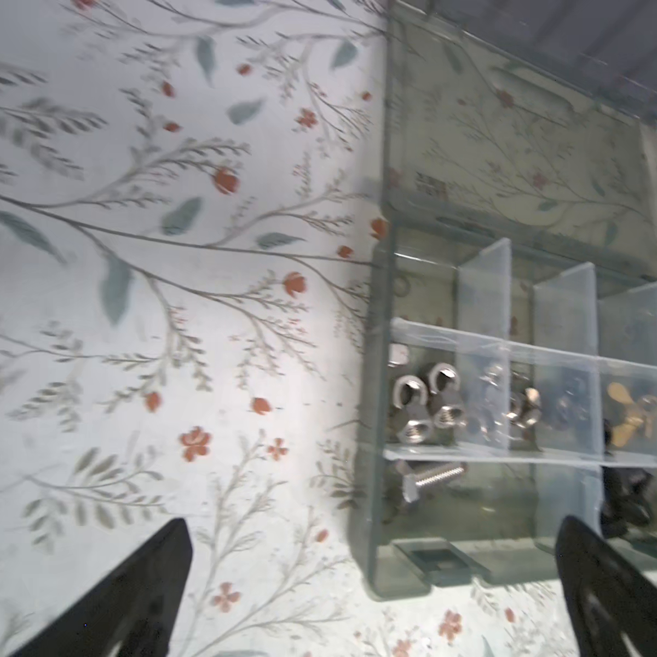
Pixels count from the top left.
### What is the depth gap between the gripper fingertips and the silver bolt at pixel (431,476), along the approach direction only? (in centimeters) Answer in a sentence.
It's 10.8 centimetres.

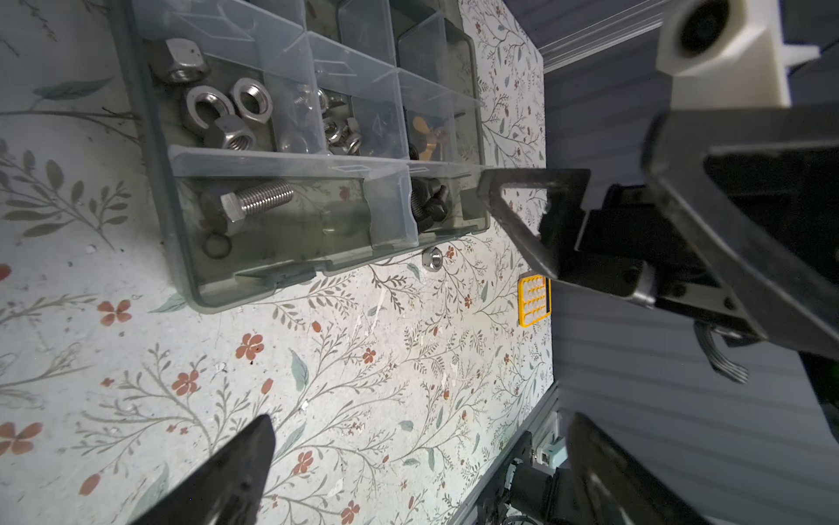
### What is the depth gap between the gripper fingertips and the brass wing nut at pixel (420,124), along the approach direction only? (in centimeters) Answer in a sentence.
It's 27.7 centimetres.

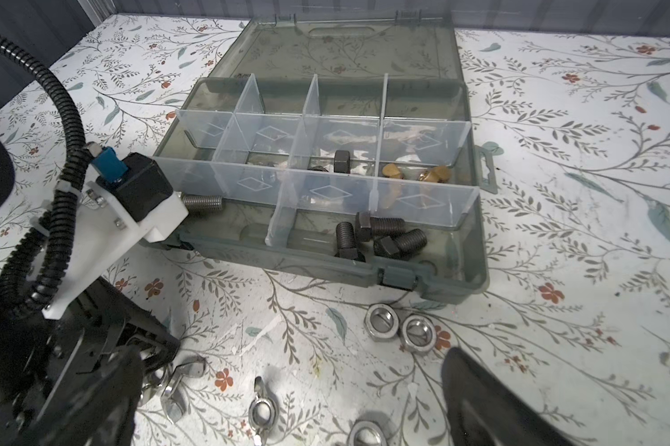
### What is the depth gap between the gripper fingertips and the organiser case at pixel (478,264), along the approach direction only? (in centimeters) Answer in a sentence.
It's 9.9 centimetres.

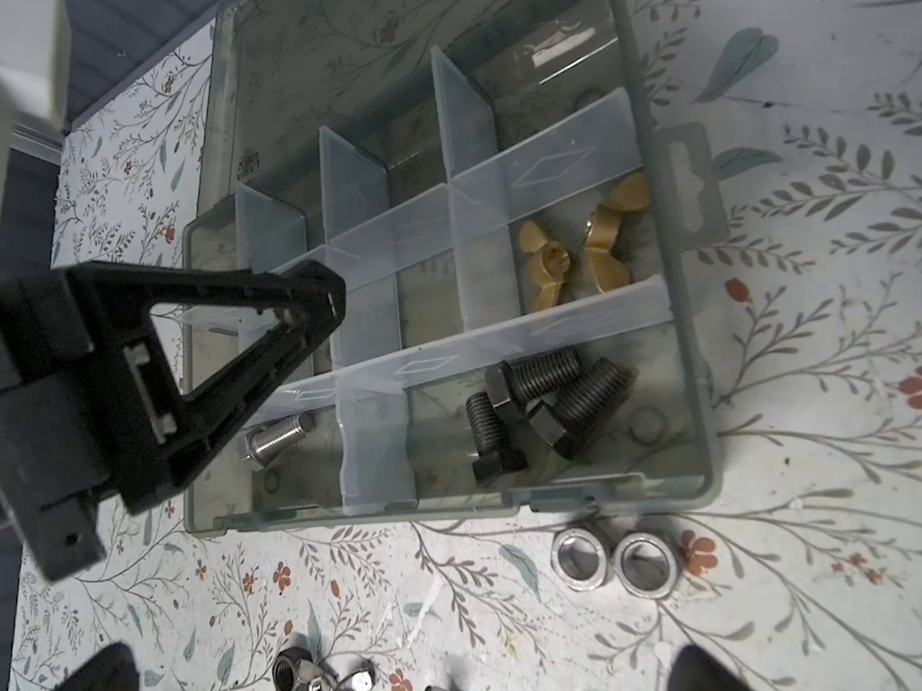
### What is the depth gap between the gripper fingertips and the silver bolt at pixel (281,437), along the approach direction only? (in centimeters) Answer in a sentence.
It's 22.0 centimetres.

